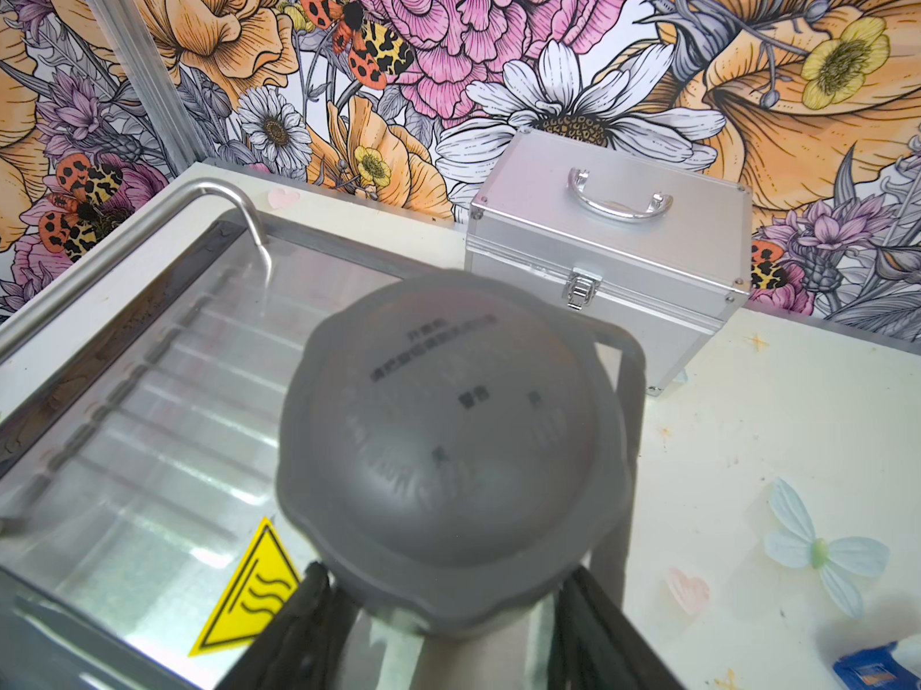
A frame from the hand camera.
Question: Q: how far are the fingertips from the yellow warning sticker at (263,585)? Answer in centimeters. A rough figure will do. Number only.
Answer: 5

